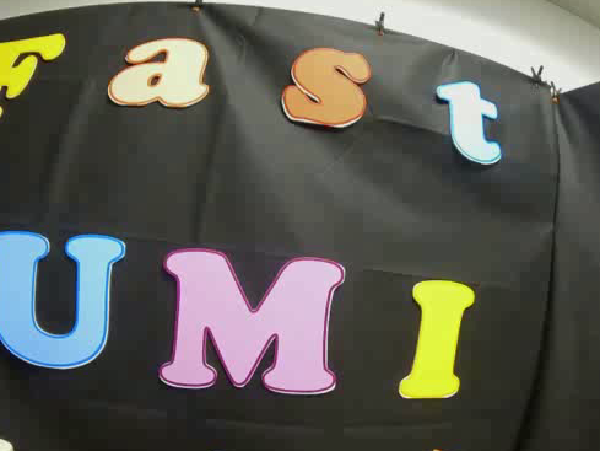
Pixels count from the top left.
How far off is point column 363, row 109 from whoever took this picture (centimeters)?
99.5 centimeters
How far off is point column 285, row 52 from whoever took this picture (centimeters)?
99.9 centimeters
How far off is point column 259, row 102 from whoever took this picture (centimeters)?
94.0 centimeters
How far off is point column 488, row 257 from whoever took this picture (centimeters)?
94.2 centimeters
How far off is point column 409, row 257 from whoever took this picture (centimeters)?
89.9 centimeters
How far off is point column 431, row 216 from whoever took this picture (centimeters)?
93.9 centimeters
